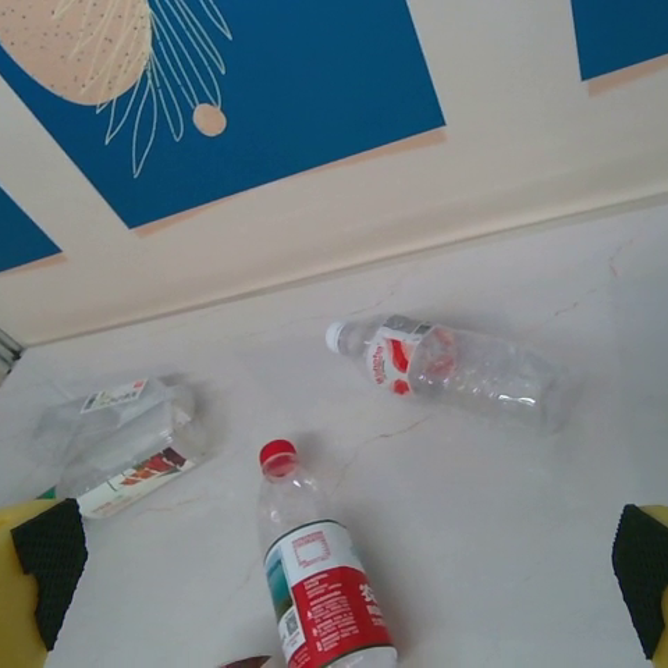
TCP delta to the bottle seen at (x=330, y=619)	1 cm to the left, then 23 cm down, then 15 cm forward
